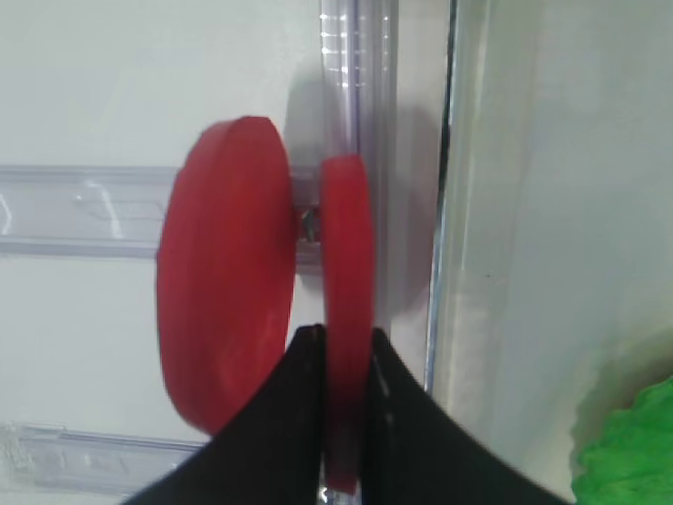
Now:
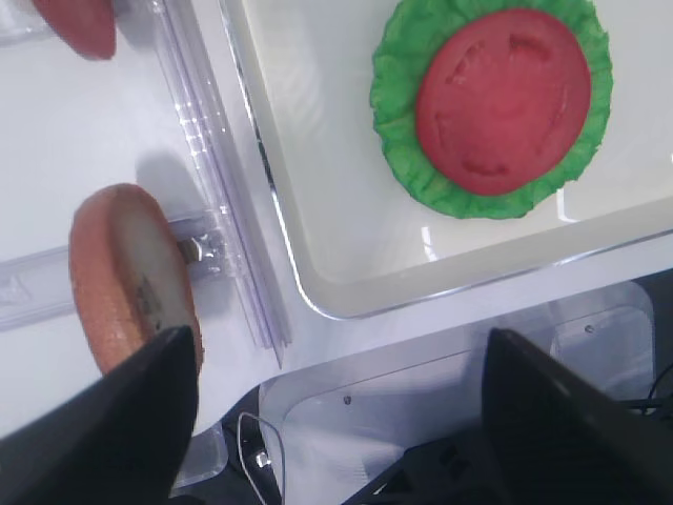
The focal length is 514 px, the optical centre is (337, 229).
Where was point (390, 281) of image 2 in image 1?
out of view
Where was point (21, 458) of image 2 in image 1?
on the gripper
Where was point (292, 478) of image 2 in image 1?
out of view
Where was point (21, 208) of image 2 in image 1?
[137, 398]
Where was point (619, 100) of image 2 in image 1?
out of view
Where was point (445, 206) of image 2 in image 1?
out of view
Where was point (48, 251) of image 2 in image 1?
[154, 441]
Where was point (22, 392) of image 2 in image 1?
out of view
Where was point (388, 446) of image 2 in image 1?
out of view
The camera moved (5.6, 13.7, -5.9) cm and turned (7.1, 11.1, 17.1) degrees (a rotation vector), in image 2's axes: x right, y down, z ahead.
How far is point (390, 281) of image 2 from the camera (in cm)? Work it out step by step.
Match in image 1: out of view, so can't triangulate
Depth by eye: about 28.7 cm
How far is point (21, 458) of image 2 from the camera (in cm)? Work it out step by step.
Match in image 1: it moves with the camera, so can't triangulate
Depth by eye: about 6.9 cm
